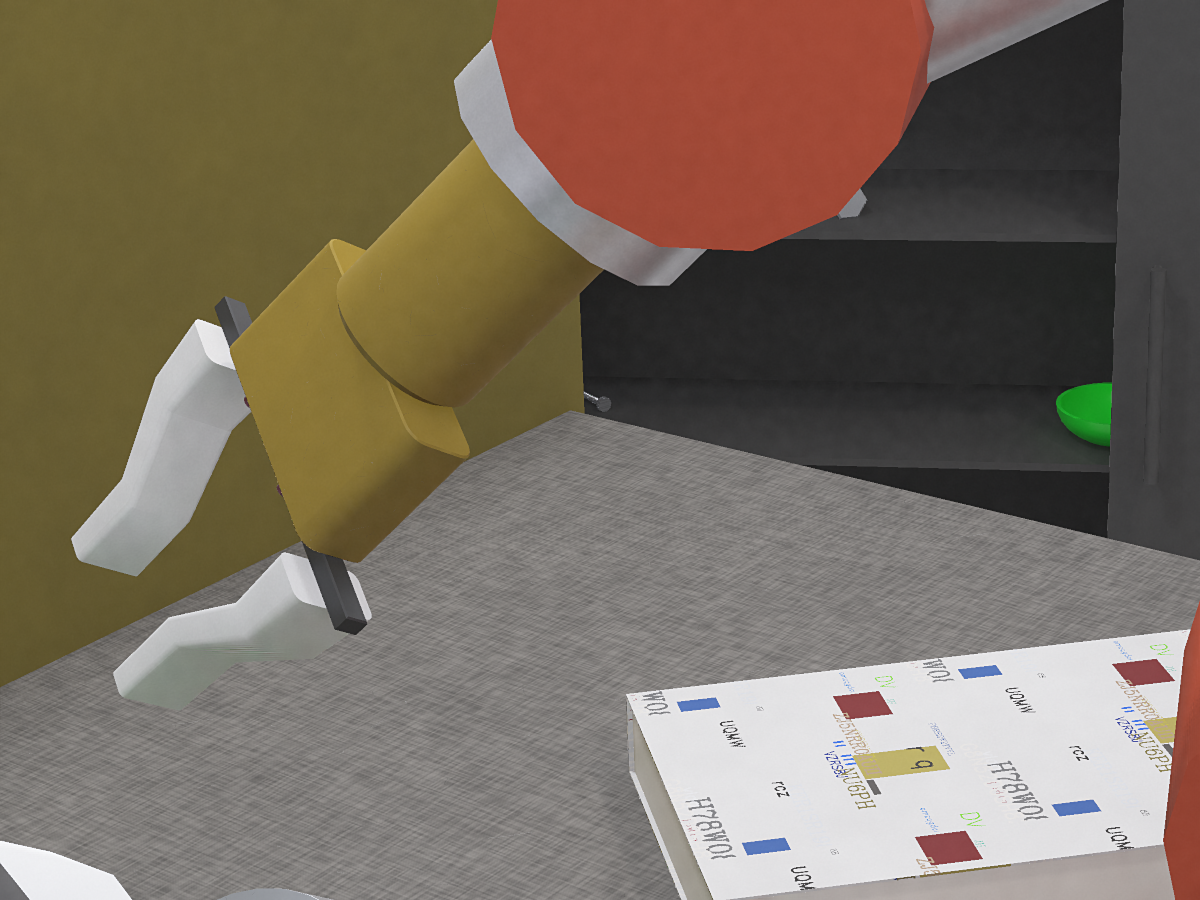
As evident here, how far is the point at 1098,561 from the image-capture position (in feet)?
4.162

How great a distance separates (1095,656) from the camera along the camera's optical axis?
1.099 meters

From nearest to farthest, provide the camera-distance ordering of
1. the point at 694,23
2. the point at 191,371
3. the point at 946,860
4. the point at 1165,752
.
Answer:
the point at 694,23
the point at 191,371
the point at 946,860
the point at 1165,752

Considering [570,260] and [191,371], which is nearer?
[570,260]

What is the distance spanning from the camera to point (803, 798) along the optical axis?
1000 millimetres

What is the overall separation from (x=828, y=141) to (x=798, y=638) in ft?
1.830

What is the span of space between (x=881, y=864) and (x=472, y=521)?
43.1cm

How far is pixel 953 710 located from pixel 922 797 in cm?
7.0

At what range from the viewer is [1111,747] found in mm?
1027

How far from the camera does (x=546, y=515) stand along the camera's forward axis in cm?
134.4

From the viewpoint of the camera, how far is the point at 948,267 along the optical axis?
7.218 ft

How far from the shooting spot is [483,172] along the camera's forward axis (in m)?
0.734

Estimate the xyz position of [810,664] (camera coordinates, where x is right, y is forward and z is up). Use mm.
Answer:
(90, 1180, -91)

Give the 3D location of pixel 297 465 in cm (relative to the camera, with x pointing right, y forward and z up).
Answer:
(-8.5, 77.5, -0.4)

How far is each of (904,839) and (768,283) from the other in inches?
50.72

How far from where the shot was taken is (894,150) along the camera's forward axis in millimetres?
2172

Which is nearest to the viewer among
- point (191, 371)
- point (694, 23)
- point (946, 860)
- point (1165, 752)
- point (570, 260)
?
point (694, 23)

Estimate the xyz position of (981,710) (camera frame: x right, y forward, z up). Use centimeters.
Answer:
(14.6, 105.9, -10.0)

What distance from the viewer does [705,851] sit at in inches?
38.09

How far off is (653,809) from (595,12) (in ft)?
1.497

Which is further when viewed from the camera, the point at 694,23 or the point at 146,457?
the point at 146,457

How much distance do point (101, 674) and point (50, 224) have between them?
0.195 metres
